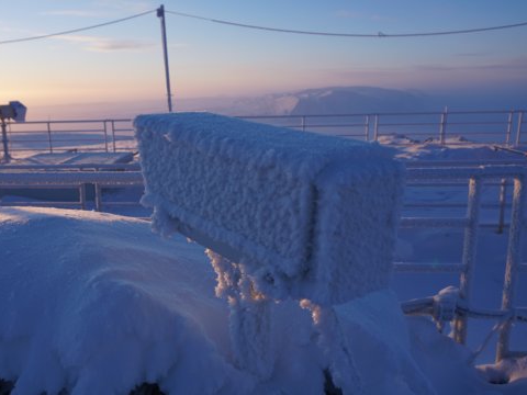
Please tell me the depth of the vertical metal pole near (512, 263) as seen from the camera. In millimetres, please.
3075 mm.
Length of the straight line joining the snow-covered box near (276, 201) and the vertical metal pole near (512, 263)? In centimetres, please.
Around 217.9 cm.
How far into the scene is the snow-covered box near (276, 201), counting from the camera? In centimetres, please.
Its depth is about 146.6 cm.
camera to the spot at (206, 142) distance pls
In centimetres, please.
That's 160.1 cm.
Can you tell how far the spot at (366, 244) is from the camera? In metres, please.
Close to 1.476 m.
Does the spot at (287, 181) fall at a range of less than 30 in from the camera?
no
